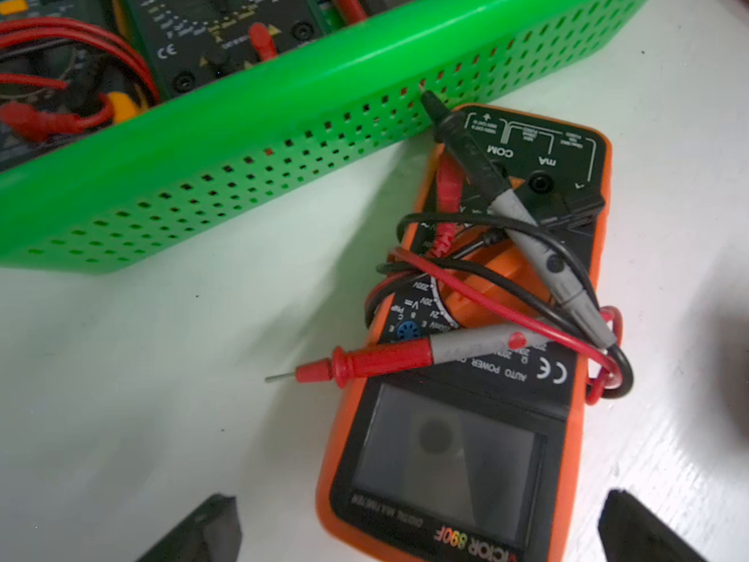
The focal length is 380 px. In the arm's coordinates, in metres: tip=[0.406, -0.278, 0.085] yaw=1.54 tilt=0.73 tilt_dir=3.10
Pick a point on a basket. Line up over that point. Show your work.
Basket: pixel (248, 107)
Where the gripper would land: (420, 485)
Offset right in the image ~ -0.042 m
Offset up in the image ~ 0.089 m
Image right, in the arm's axes = (cos(yaw), sin(yaw)) = (cos(1.54), sin(1.54)) = (0.031, 1.000)
Image up, in the arm's axes = (-sin(yaw), cos(yaw)) = (-1.000, 0.031)
Move = offset right * image right + offset up * image up = -0.042 * (0.031, 1.000) + 0.089 * (-1.000, 0.031) = (-0.090, -0.039) m
Goal = tip + move = (0.406, -0.278) + (-0.090, -0.039) = (0.316, -0.317) m
Distance to move = sqrt((-0.090)**2 + (-0.039)**2) = 0.098 m
Lined up before moving (within 0.02 m)? 0.098 >= 0.02, so no
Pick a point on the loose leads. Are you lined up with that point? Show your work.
Loose leads: pixel (521, 294)
Where the gripper would land: (420, 485)
Offset right in the image ~ 0.032 m
Offset up in the image ~ 0.054 m
Image right, in the arm's axes = (cos(yaw), sin(yaw)) = (cos(1.54), sin(1.54)) = (0.031, 1.000)
Image up, in the arm's axes = (-sin(yaw), cos(yaw)) = (-1.000, 0.031)
Move = offset right * image right + offset up * image up = 0.032 * (0.031, 1.000) + 0.054 * (-1.000, 0.031) = (-0.053, 0.034) m
Goal = tip + move = (0.406, -0.278) + (-0.053, 0.034) = (0.353, -0.244) m
Distance to move = sqrt((-0.053)**2 + 0.034**2) = 0.063 m
Lined up (within 0.02 m)? 0.063 >= 0.02, so no
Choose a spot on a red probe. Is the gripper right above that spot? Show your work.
Red probe: pixel (377, 363)
Where the gripper would land: (420, 485)
Offset right in the image ~ -0.014 m
Offset up in the image ~ 0.036 m
Image right, in the arm's axes = (cos(yaw), sin(yaw)) = (cos(1.54), sin(1.54)) = (0.031, 1.000)
Image up, in the arm's axes = (-sin(yaw), cos(yaw)) = (-1.000, 0.031)
Move = offset right * image right + offset up * image up = -0.014 * (0.031, 1.000) + 0.036 * (-1.000, 0.031) = (-0.036, -0.013) m
Goal = tip + move = (0.406, -0.278) + (-0.036, -0.013) = (0.370, -0.291) m
Distance to move = sqrt((-0.036)**2 + (-0.013)**2) = 0.038 m
Lined up (within 0.02 m)? 0.038 >= 0.02, so no
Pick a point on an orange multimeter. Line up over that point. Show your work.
Orange multimeter: pixel (462, 406)
Where the gripper would land: (420, 485)
Offset right in the image ~ 0.014 m
Offset up in the image ~ 0.022 m
Image right, in the arm's axes = (cos(yaw), sin(yaw)) = (cos(1.54), sin(1.54)) = (0.031, 1.000)
Image up, in the arm's axes = (-sin(yaw), cos(yaw)) = (-1.000, 0.031)
Move = offset right * image right + offset up * image up = 0.014 * (0.031, 1.000) + 0.022 * (-1.000, 0.031) = (-0.022, 0.015) m
Goal = tip + move = (0.406, -0.278) + (-0.022, 0.015) = (0.384, -0.263) m
Distance to move = sqrt((-0.022)**2 + 0.015**2) = 0.027 m
Lined up before moving (within 0.02 m)? 0.027 >= 0.02, so no
